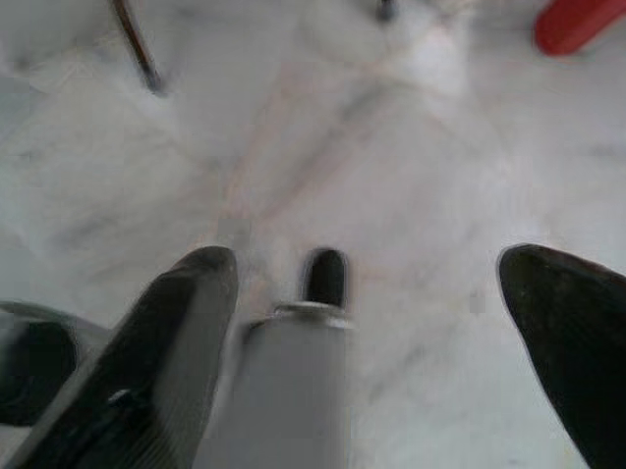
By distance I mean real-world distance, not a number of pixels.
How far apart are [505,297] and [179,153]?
625mm

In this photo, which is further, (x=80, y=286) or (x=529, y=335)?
(x=80, y=286)

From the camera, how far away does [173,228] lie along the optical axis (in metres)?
0.649

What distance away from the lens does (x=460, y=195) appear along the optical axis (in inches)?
24.51

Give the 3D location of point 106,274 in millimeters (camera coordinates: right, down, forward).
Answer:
(-350, 67, 660)

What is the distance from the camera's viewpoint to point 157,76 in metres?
0.642

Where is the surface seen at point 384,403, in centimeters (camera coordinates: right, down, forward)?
(11.3, 26.9, 63.0)

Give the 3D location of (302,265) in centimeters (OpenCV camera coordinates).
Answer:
(-2.0, 4.9, 63.4)

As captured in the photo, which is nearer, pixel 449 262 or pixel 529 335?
pixel 529 335

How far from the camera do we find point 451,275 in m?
0.621

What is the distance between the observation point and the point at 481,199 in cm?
62.1

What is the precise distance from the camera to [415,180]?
24.66 inches

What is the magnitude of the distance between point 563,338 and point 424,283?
1.846 feet

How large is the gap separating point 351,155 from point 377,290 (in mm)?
221

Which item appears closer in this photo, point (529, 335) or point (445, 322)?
point (529, 335)

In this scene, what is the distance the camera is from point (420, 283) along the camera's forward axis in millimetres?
624

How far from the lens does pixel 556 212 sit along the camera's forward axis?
63.0 centimetres

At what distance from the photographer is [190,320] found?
0.067 metres

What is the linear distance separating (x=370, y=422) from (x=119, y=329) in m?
0.647

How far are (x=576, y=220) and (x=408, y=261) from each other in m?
0.281

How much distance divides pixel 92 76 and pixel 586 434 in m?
0.778
